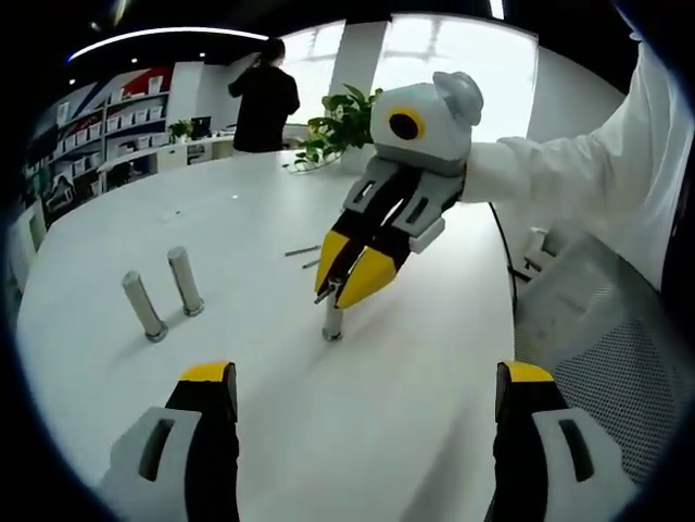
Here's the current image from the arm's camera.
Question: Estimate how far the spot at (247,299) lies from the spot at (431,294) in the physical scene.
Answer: ~21.5 centimetres.

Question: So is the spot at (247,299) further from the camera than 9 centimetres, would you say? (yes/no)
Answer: Yes.

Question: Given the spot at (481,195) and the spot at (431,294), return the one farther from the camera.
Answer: The spot at (431,294).

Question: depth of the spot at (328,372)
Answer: ~16.7 centimetres.

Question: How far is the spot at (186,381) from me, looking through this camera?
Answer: ~6.6 centimetres.

